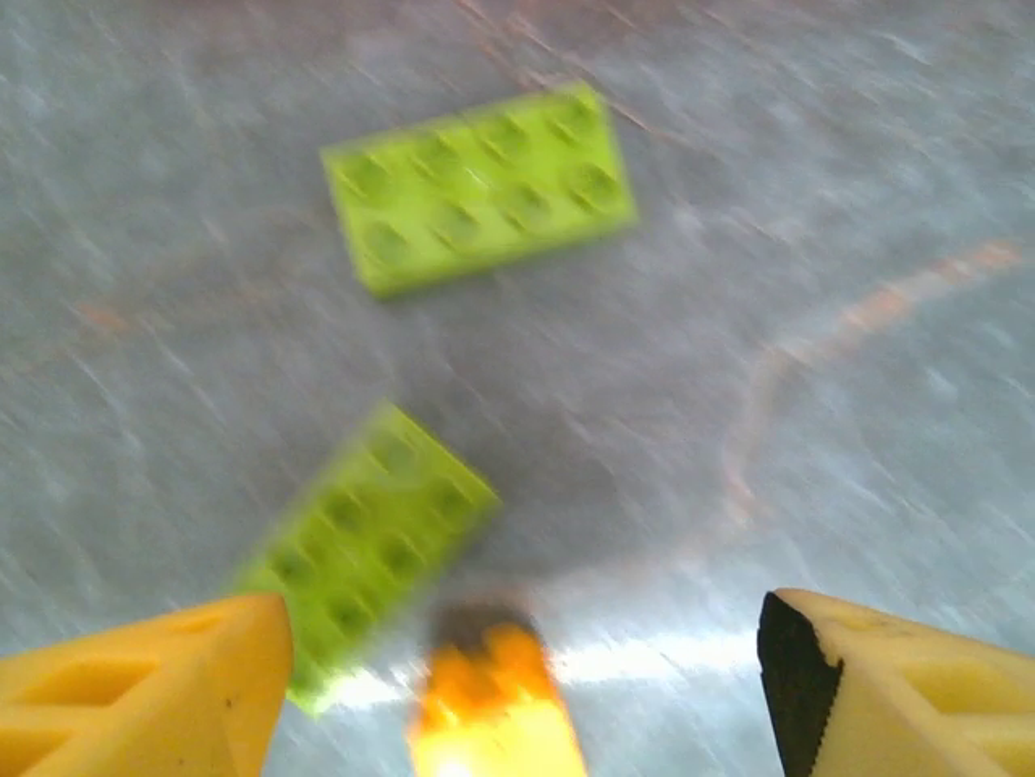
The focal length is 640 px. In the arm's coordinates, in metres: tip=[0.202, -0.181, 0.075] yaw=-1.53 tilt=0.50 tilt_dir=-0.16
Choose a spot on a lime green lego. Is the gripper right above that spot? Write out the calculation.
Lime green lego: at (443, 198)
Where the gripper would land: (491, 540)
Error right in the picture: about -0.011 m
Error up in the picture: about 0.080 m
Picture right, in the arm's axes = (cos(yaw), sin(yaw)) = (cos(-1.53), sin(-1.53)) = (0.041, -0.999)
Picture up, in the arm's axes = (-sin(yaw), cos(yaw)) = (0.999, 0.041)
Move = error right * picture right + error up * picture up = -0.011 * (0.041, -0.999) + 0.080 * (0.999, 0.041) = (0.079, 0.014) m
Target = tip + move = (0.202, -0.181) + (0.079, 0.014) = (0.281, -0.167) m
Length of the move = sqrt(0.079^2 + 0.014^2) = 0.080 m
Lined up (within 0.02 m)? 0.080 >= 0.02, so no
